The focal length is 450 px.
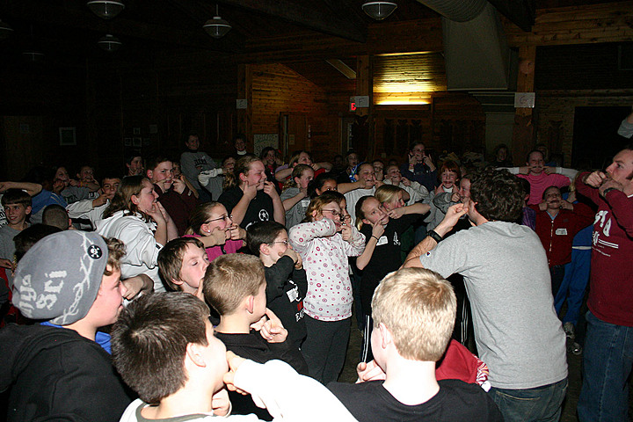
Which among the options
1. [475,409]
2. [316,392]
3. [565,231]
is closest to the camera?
[316,392]

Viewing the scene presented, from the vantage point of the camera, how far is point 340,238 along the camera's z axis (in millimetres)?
3463

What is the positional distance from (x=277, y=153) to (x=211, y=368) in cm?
715

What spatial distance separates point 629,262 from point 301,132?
1158cm

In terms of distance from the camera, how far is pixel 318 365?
124 inches

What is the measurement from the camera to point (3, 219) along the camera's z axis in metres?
4.54

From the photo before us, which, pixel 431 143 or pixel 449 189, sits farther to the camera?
pixel 431 143

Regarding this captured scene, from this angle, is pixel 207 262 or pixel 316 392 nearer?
pixel 316 392

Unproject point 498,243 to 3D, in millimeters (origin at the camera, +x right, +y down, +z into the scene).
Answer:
(843, 152, 2088)

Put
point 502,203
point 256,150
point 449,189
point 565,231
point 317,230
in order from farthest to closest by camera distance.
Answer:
point 256,150
point 449,189
point 565,231
point 317,230
point 502,203

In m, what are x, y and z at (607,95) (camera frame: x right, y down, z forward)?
(7.29, -2.89, 11.30)

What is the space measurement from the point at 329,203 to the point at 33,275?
223cm

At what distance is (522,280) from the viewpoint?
2.06 meters

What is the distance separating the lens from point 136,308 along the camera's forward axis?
1338 millimetres

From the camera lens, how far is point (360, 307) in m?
4.94

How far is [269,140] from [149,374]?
36.9 feet

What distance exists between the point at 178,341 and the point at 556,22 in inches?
338

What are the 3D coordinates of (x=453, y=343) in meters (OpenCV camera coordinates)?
(0.54, 0.52, 1.79)

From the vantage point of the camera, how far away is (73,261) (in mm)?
1497

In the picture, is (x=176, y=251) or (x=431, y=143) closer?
(x=176, y=251)

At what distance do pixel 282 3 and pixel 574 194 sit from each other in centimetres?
545

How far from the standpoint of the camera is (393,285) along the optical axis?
1417 mm

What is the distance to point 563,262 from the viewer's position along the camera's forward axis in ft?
15.0
